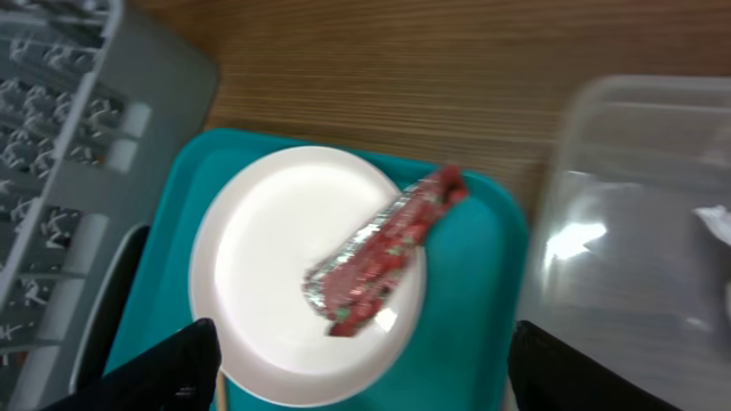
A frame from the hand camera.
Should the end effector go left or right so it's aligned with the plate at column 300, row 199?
left
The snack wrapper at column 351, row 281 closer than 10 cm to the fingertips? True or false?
False.
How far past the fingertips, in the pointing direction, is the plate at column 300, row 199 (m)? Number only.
0.203
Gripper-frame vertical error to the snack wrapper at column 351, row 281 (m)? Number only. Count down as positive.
0.076
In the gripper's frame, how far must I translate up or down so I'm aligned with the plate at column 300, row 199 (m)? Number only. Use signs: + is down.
0.050
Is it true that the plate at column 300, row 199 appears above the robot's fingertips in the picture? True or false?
True.
